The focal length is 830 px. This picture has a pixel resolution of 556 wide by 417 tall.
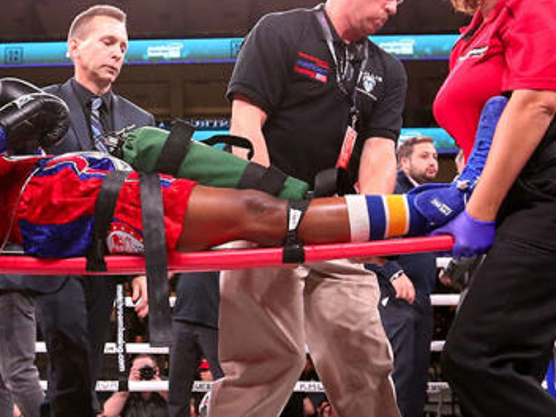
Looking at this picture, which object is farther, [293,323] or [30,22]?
[30,22]

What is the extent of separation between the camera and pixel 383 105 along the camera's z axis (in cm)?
266

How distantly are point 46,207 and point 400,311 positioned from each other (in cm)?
291

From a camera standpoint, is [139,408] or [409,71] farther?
[409,71]

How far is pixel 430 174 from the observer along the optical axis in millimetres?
5149

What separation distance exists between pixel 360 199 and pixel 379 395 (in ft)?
2.13

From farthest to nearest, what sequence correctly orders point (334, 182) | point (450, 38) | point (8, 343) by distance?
point (450, 38)
point (8, 343)
point (334, 182)

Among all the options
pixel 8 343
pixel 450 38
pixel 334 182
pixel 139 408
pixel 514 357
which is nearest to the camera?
pixel 514 357

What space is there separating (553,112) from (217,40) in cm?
880

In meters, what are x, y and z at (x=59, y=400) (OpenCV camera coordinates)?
(-0.63, 0.56, 2.34)

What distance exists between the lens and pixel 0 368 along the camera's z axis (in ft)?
11.6

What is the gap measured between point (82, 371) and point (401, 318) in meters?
2.33

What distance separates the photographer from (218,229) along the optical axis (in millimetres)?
1865

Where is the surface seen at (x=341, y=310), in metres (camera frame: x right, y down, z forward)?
(0.16, 0.27, 2.32)

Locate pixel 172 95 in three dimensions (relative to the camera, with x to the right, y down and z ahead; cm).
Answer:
(-168, -182, 1322)

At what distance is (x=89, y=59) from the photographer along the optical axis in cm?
301

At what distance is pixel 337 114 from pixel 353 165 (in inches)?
7.9

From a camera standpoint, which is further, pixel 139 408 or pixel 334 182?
pixel 139 408

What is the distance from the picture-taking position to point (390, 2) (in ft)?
8.34

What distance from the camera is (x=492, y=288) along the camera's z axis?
5.77ft

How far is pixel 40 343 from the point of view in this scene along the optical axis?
637 centimetres

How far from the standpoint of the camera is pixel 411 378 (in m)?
4.26

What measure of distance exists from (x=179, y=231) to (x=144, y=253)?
4.4 inches
